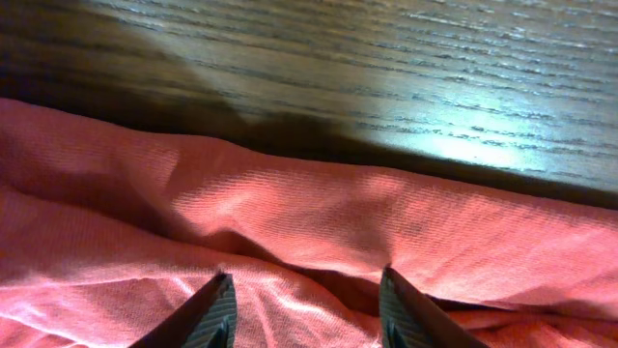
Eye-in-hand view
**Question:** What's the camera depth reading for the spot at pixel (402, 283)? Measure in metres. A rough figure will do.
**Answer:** 0.08 metres

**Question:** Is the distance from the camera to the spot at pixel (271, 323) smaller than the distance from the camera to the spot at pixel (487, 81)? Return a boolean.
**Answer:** false

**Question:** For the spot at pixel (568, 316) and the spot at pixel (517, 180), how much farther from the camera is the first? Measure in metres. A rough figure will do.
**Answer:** 0.02 metres

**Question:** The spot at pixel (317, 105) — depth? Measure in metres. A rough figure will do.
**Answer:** 0.08 metres

